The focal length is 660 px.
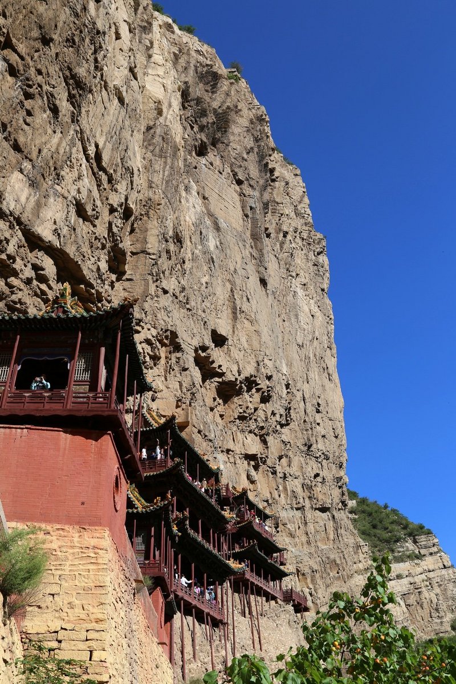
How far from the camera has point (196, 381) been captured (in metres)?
37.1

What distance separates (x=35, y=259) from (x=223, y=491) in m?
19.2

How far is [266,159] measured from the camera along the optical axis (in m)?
56.4

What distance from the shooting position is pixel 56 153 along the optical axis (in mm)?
25219

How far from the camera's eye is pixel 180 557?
2645 centimetres

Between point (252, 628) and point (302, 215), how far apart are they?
151ft

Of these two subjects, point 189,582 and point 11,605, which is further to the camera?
point 189,582

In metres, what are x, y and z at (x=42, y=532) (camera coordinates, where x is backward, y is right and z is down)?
(-12.55, -3.52, 3.62)

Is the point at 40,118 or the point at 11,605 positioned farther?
the point at 40,118

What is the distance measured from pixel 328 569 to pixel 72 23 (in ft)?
136

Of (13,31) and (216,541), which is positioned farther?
(216,541)

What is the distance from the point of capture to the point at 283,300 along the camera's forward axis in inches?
2233

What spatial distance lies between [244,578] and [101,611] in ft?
80.7

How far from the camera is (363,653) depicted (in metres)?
10.4

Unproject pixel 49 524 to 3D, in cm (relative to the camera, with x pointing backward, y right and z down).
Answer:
(-1273, -344, 351)

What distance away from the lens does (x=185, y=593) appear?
24672 mm

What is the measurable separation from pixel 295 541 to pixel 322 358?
19.4m

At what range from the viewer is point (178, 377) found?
35.3 metres

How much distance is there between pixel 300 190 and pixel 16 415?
62.1 metres

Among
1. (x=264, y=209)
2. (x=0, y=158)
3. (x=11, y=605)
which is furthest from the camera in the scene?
(x=264, y=209)

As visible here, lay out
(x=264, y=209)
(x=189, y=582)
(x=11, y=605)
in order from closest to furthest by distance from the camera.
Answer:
(x=11, y=605), (x=189, y=582), (x=264, y=209)

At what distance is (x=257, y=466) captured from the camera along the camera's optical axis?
45.6m

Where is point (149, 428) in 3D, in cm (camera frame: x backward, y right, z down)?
(-2675, -319, 349)
